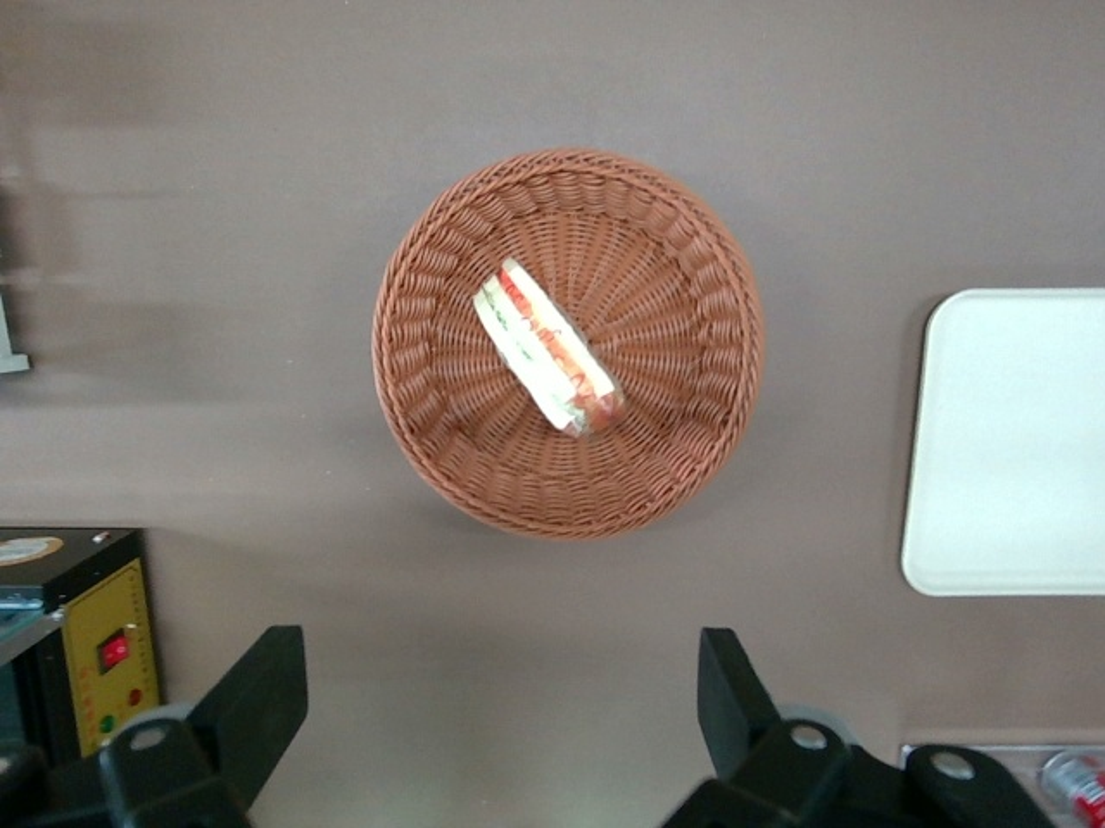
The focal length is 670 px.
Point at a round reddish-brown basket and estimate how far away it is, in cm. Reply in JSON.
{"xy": [689, 311], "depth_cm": 53.6}
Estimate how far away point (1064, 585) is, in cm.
59.1
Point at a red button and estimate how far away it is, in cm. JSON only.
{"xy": [114, 651], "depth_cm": 55.1}
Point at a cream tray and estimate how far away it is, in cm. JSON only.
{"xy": [1017, 442], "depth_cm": 56.6}
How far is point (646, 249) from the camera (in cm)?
52.6
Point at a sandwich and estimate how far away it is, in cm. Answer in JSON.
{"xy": [548, 347], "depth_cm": 46.1}
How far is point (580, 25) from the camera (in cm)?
50.6
